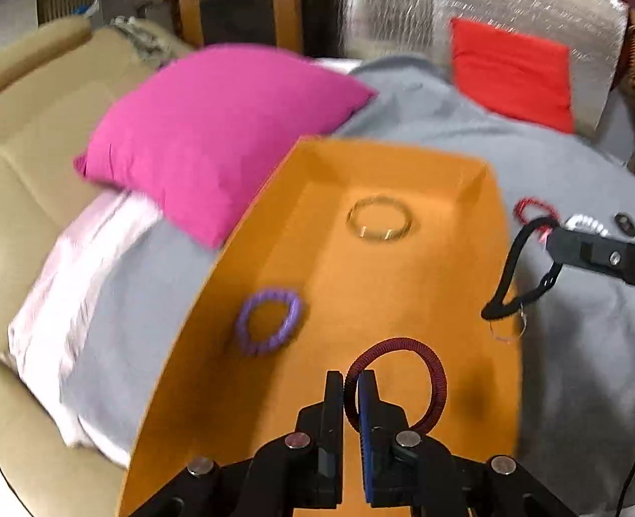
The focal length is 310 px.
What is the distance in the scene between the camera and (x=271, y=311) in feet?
0.79

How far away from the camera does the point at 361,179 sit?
330 mm

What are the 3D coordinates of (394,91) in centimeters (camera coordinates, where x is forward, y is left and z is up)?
(55.4, -14.6, 34.7)

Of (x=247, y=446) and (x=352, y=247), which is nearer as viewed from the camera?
(x=247, y=446)

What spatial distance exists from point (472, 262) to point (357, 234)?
0.359 ft

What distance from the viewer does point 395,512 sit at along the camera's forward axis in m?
0.14

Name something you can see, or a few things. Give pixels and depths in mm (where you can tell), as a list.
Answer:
- black band (509,277)
- orange tray (255,267): 268 mm
- dark red coiled bracelet (439,383)

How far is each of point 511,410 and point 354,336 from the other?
0.12 meters

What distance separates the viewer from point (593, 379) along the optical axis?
0.541 ft

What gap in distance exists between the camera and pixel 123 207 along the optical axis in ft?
1.38

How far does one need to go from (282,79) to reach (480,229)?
1.096 feet

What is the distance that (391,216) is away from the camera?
1.002 ft

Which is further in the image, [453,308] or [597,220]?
[597,220]

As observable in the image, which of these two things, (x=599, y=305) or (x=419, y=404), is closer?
(x=419, y=404)

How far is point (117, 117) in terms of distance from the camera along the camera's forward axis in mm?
348

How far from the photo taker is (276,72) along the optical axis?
39.7 centimetres

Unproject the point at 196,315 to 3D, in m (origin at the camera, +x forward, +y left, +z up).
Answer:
(0.189, 0.080, -0.035)

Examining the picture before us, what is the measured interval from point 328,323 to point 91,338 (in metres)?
0.25
